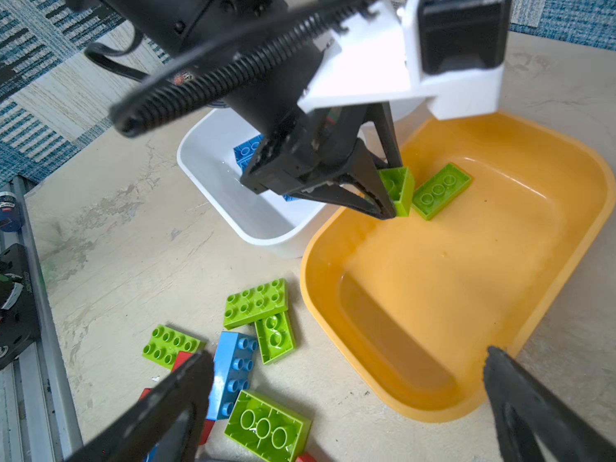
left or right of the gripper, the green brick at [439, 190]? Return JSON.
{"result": "right"}

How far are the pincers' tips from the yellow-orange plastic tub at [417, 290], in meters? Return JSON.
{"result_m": 0.184}

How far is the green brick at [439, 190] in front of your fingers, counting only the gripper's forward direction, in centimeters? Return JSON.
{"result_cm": 21.7}

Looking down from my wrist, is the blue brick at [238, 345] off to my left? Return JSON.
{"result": true}

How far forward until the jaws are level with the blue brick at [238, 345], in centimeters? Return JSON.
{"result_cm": 11.6}

